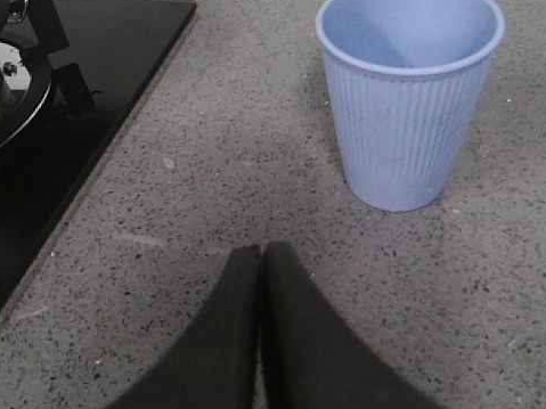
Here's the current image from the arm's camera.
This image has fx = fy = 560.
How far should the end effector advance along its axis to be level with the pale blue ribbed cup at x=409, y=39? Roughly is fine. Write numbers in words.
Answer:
one hundred eighty-nine millimetres
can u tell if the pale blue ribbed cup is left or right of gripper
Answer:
right
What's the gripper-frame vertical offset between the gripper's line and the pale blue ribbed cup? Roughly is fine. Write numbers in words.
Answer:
up sixteen millimetres
